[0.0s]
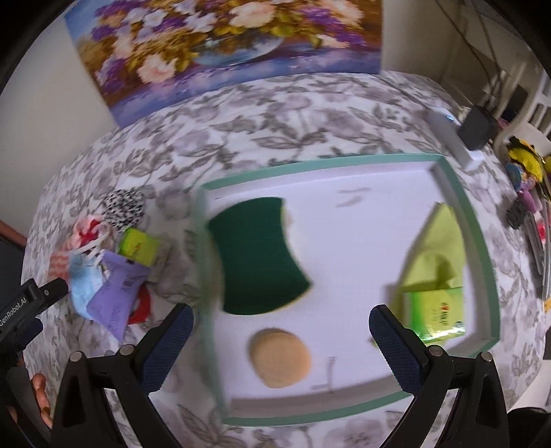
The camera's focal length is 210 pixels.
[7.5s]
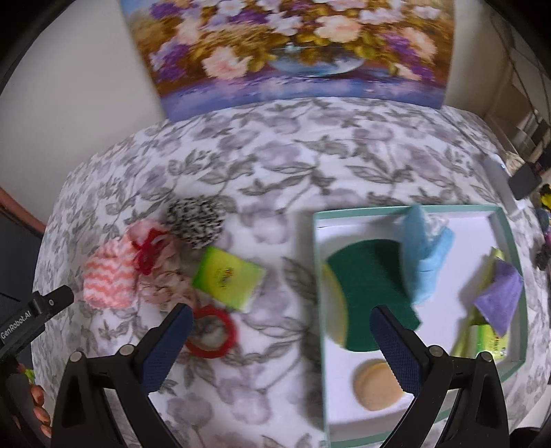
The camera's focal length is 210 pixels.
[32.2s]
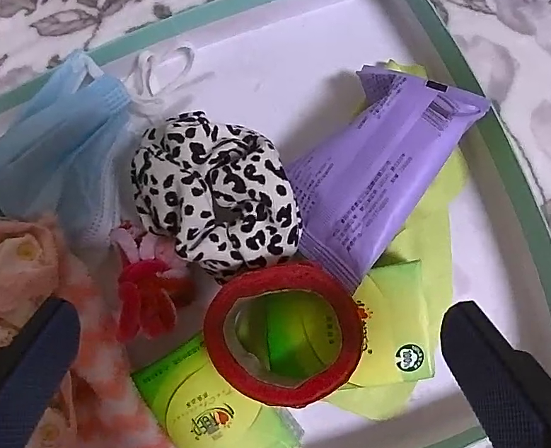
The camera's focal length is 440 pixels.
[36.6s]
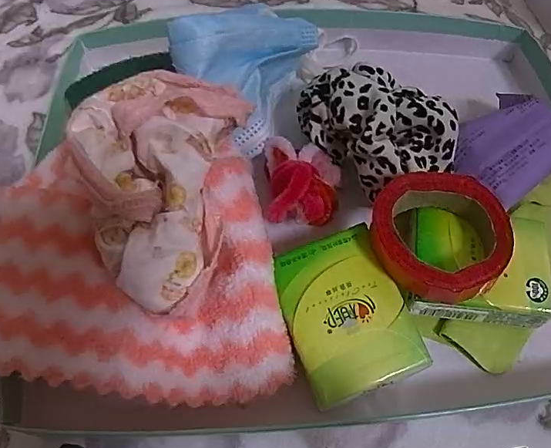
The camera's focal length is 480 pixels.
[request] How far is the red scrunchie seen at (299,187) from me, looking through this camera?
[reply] About 19.0 centimetres.
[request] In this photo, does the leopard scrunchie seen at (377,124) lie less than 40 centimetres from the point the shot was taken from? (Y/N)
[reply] Y
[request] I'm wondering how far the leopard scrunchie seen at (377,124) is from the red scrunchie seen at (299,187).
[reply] It comes to 4.0 centimetres.
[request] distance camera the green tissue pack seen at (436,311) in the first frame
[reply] That's 13.5 centimetres.
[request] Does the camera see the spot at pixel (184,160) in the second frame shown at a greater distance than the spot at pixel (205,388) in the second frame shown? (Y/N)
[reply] Y
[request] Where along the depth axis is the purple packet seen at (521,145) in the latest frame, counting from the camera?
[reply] Its depth is about 19.8 centimetres.
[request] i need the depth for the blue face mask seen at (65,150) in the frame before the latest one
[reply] It's roughly 16.7 centimetres from the lens.
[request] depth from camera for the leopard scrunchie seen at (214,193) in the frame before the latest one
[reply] Somewhere near 15.8 centimetres.
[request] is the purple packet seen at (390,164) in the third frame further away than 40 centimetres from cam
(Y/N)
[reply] N
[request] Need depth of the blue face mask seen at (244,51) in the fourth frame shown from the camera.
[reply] It's roughly 20.6 centimetres from the lens.
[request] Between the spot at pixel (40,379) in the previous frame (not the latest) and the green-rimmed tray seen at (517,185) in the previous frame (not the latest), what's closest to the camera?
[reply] That's the spot at pixel (40,379) in the previous frame (not the latest).
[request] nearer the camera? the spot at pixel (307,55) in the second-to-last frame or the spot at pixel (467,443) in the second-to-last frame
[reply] Pretty sure it's the spot at pixel (467,443) in the second-to-last frame.
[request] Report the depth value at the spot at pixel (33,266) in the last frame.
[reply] I'd say 15.0 centimetres.
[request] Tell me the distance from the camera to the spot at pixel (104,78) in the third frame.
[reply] About 17.6 centimetres from the camera.
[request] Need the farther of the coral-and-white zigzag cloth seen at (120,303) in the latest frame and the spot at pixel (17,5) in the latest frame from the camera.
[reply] That would be the spot at pixel (17,5) in the latest frame.
